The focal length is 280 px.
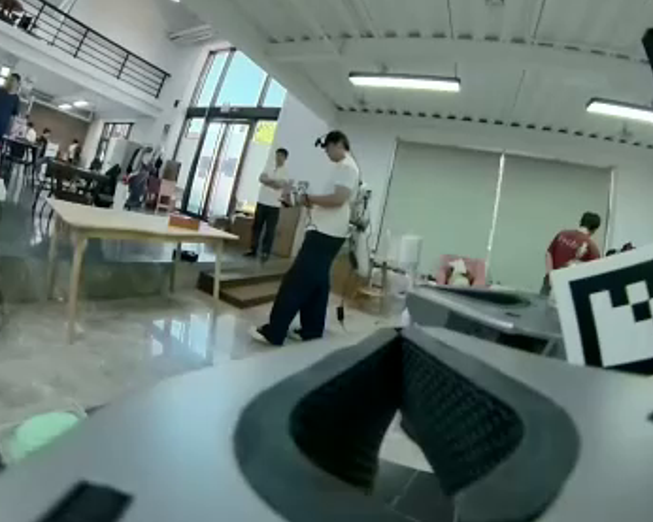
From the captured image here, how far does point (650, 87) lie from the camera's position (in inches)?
41.71

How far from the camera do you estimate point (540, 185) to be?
10.141ft

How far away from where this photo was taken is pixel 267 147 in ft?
15.421

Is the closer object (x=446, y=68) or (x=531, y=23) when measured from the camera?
(x=531, y=23)

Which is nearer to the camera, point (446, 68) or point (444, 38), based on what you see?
point (444, 38)

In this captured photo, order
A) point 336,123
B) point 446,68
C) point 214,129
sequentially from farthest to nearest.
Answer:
point 214,129 → point 336,123 → point 446,68

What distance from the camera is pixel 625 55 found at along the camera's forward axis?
1.064 m

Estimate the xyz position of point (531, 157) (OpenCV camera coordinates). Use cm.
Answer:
(278.9, -134.2, 306.5)

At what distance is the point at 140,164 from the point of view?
5528mm

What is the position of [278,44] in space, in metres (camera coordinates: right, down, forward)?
(-0.642, -2.290, 2.572)

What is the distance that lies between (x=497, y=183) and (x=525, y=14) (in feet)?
8.106

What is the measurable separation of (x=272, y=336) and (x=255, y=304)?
87.6 cm

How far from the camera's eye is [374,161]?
13.279 feet

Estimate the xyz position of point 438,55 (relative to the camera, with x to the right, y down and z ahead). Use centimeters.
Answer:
(89.3, -172.7, 185.9)

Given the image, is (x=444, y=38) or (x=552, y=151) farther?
(x=552, y=151)

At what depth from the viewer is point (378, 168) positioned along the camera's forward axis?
403.5 centimetres

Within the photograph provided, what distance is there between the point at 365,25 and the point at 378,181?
233.9 cm

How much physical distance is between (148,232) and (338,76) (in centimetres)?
278.0

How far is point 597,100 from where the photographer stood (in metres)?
1.420

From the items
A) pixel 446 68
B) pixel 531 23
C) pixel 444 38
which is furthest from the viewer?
pixel 446 68

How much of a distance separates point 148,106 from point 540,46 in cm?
625.0

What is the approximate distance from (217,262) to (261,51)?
7.341ft

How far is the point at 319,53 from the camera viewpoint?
237.5cm
